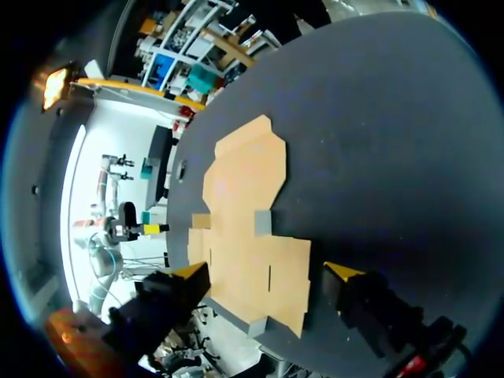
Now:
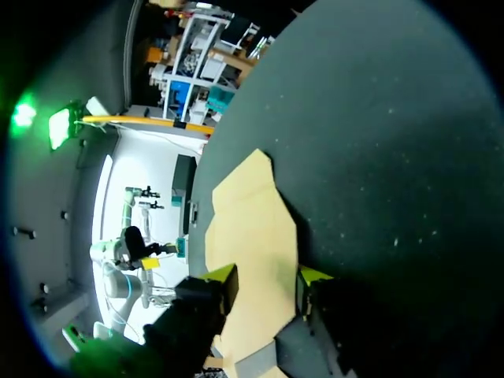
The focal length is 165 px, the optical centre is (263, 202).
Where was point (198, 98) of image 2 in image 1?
[179, 74]
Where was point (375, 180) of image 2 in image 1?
[315, 125]
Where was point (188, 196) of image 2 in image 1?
[163, 165]
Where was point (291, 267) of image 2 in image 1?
[281, 160]
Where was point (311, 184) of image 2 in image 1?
[290, 129]
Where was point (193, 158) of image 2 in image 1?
[170, 130]
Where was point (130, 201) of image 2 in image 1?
[106, 168]
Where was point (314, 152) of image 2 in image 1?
[293, 117]
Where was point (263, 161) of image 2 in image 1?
[267, 122]
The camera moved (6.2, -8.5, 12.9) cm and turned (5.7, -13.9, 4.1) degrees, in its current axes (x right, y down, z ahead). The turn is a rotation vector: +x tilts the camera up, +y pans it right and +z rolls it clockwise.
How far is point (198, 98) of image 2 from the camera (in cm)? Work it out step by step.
In image 1: (179, 74)
Lens distortion: too large to triangulate
Depth by eye: about 209.2 cm
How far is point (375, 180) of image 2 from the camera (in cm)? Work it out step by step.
In image 1: (315, 125)
Lens distortion: too large to triangulate
Depth by eye: about 6.7 cm
